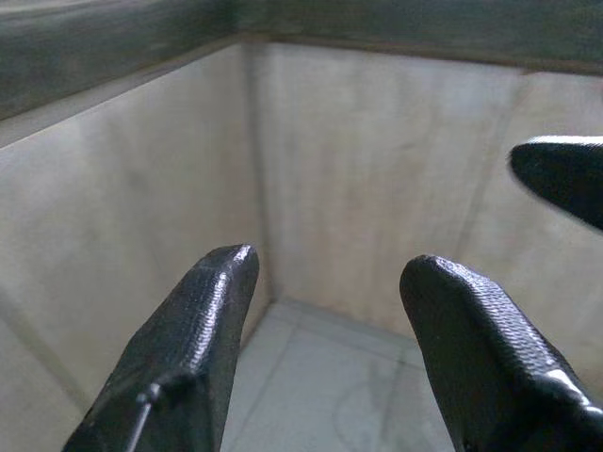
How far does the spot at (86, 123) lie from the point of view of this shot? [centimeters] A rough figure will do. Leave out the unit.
42
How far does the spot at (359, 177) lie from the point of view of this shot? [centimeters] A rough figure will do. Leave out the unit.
74
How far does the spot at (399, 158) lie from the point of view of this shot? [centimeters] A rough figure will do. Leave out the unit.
67
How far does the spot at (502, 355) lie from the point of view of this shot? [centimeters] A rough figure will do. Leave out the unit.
6
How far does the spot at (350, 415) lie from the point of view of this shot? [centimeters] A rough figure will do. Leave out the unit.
83
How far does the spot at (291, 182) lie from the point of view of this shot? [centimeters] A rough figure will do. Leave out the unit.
82
